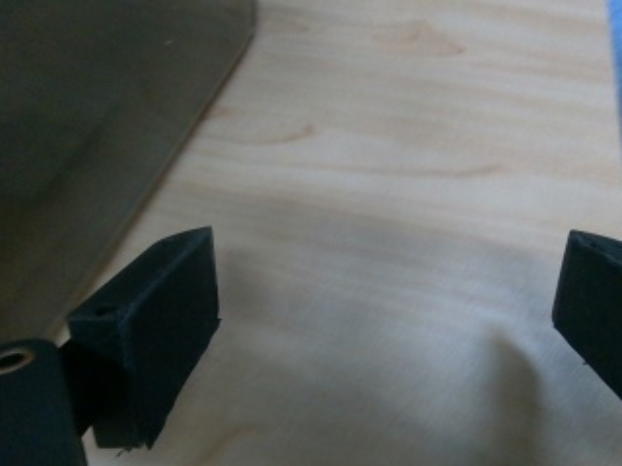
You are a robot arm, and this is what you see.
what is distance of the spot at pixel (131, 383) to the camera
About 0.063 m
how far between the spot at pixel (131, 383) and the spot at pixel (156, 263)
About 0.021 m
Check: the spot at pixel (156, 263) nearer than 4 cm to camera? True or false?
False
